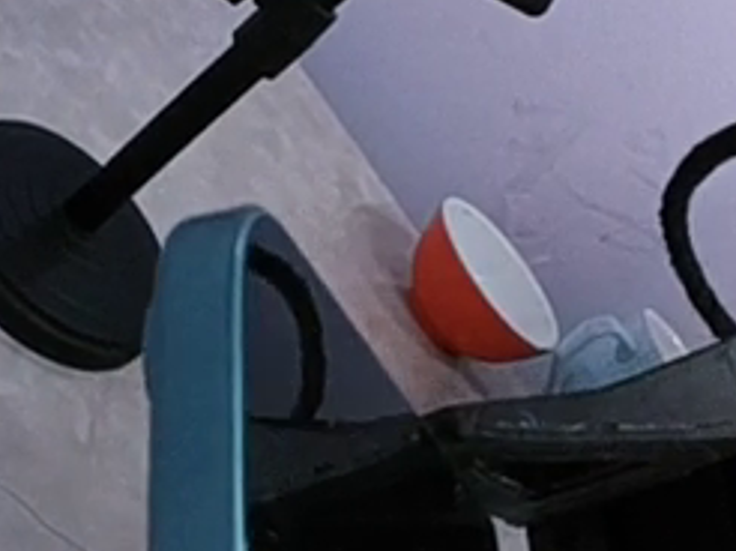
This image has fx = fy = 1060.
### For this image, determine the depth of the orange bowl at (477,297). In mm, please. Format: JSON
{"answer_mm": 617}

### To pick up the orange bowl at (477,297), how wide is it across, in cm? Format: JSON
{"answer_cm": 9.7}

